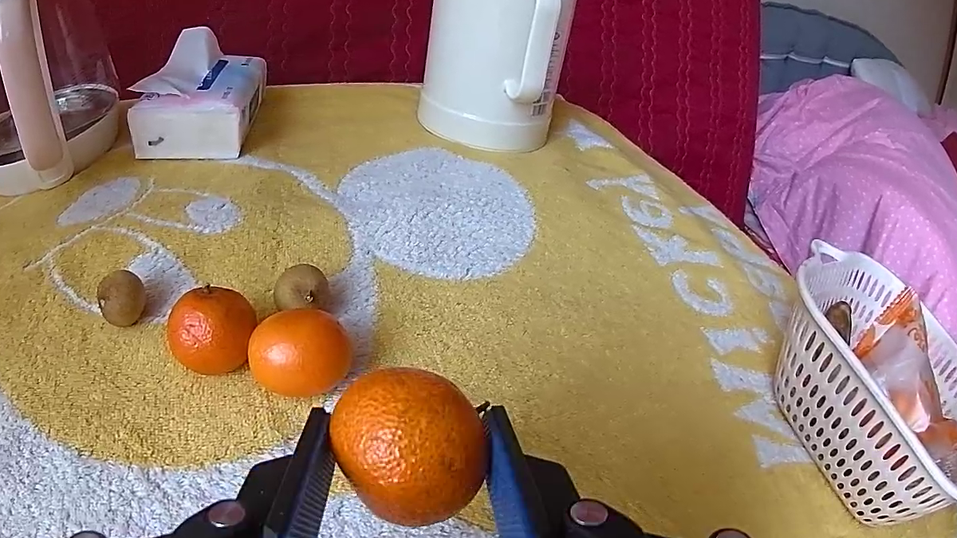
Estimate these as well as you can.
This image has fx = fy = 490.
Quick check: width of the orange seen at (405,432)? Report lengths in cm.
3.2 cm
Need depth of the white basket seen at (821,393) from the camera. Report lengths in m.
0.165 m
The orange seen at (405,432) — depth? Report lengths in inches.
3.9 in
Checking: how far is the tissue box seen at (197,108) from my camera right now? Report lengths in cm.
32.0 cm
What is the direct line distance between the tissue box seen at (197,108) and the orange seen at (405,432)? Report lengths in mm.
316 mm
